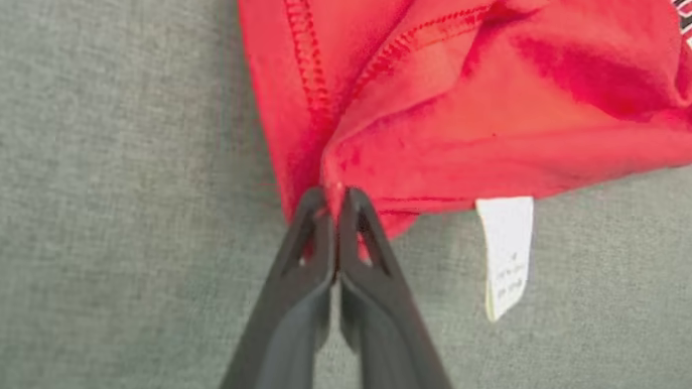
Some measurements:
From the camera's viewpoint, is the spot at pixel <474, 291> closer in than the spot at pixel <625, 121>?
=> Yes
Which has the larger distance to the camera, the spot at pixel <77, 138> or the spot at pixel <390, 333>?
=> The spot at pixel <77, 138>
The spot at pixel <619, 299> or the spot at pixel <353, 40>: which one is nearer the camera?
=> The spot at pixel <353, 40>
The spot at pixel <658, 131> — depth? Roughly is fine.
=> 22 cm
